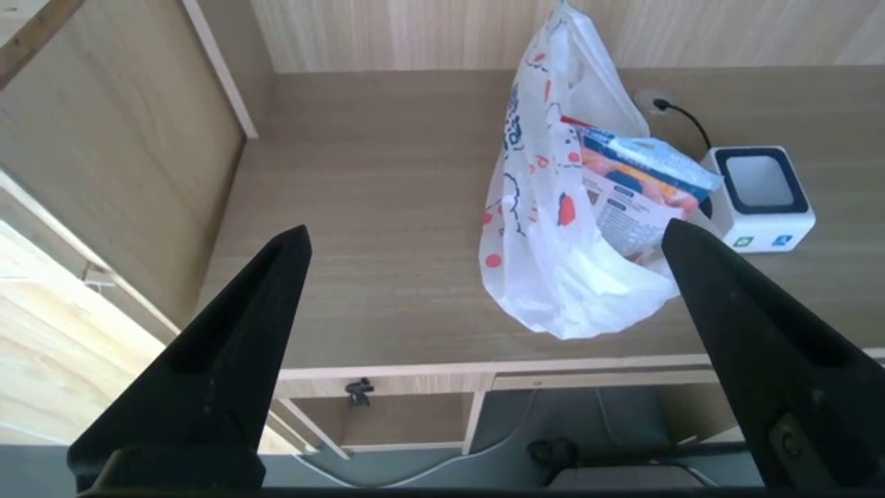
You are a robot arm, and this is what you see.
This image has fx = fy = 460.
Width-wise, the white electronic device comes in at 98 millimetres.
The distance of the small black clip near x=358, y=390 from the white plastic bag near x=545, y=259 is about 242 millimetres.
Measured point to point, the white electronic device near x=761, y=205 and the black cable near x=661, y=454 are 791 millimetres apart.
